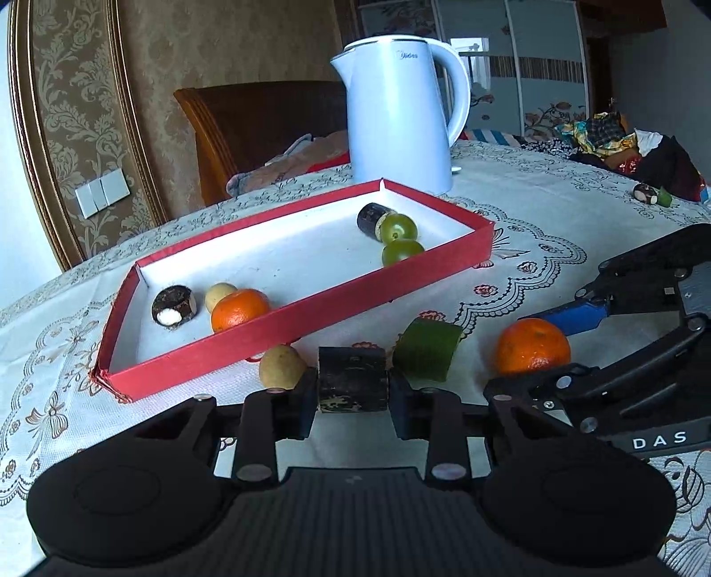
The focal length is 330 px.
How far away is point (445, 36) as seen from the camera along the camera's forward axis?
8.321 feet

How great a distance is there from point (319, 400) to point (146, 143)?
115.4 centimetres

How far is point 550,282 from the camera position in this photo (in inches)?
9.08

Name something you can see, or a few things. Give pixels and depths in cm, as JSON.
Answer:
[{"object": "dark fruit chunk", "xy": [353, 377], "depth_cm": 14.6}]

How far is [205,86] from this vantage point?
3.532 ft

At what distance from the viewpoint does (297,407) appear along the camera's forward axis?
10.2 centimetres

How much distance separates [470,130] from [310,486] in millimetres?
2478

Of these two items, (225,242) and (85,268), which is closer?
(225,242)

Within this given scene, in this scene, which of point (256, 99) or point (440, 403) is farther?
point (256, 99)

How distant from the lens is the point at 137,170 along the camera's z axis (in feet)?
2.73

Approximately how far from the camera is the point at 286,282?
28.7 centimetres

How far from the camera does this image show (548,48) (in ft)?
7.06

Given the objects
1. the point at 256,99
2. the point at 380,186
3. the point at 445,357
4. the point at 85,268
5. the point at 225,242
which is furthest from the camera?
the point at 256,99

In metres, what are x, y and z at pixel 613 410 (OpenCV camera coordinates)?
(0.092, 0.040, 0.084)

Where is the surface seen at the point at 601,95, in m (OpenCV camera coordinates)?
(2.631, -2.110, 2.275)

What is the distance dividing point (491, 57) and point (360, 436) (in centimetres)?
368.0

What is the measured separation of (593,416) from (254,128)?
1.48m

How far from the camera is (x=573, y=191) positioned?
403 mm
